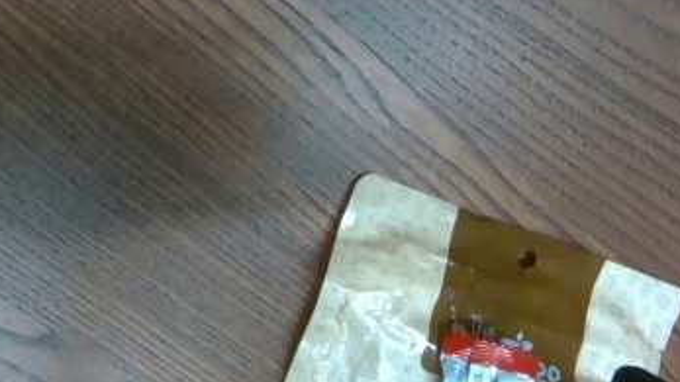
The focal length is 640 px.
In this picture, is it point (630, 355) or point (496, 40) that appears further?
point (630, 355)

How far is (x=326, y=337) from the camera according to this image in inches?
9.87

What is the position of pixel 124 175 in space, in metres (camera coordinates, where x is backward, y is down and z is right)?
(-0.229, -0.006, -0.080)

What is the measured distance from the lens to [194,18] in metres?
0.218

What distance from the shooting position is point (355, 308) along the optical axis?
0.823 feet

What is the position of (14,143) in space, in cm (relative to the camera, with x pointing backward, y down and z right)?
(-21.7, -1.7, -11.8)

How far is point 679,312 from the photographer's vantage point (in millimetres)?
294

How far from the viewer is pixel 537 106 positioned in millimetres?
254

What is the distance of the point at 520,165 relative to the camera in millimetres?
260

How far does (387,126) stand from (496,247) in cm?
6.7

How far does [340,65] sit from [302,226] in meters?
0.063

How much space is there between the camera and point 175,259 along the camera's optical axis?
242 mm

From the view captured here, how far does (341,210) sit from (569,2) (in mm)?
113

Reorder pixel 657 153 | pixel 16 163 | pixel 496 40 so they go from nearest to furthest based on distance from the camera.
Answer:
pixel 16 163 → pixel 496 40 → pixel 657 153

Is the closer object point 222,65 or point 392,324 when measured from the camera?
point 222,65

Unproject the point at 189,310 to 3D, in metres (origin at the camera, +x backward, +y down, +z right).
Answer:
(-0.249, 0.048, -0.061)

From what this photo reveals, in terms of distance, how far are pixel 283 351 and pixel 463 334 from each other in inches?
2.83

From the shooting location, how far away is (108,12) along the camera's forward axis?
21.1 centimetres

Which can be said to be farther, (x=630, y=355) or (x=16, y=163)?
(x=630, y=355)

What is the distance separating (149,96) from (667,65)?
0.645 feet

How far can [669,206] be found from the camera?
10.97 inches

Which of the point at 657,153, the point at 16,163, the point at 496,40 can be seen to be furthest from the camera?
the point at 657,153

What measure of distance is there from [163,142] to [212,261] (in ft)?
0.167
